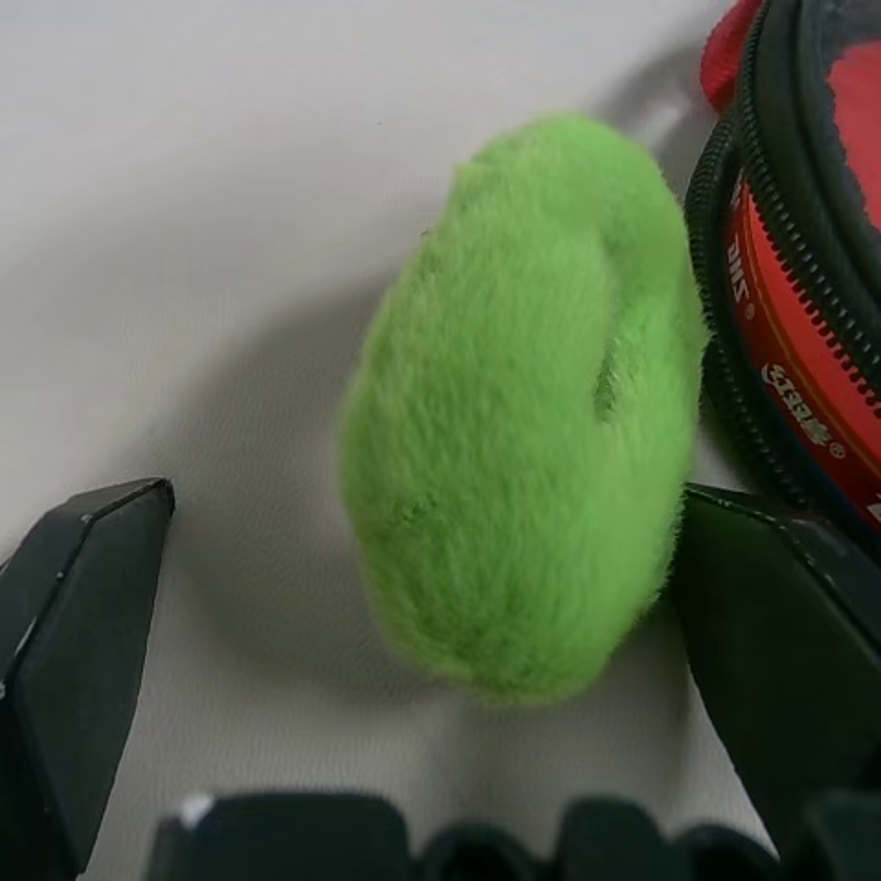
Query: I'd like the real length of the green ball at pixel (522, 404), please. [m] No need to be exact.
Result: about 0.07 meters
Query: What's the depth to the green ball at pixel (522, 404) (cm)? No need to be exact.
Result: about 7 centimeters
